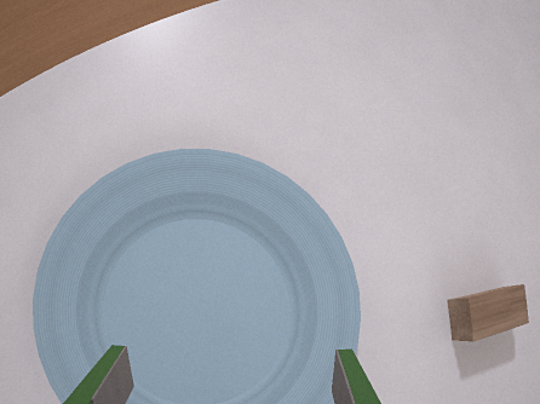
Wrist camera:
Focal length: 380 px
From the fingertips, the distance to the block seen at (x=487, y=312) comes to twenty-two centimetres.
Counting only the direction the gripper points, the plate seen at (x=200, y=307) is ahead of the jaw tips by twelve centimetres.
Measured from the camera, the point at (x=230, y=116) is twenty-six centimetres away.
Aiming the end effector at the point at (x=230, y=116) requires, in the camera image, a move up.
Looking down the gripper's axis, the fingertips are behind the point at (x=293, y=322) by thirteen centimetres.
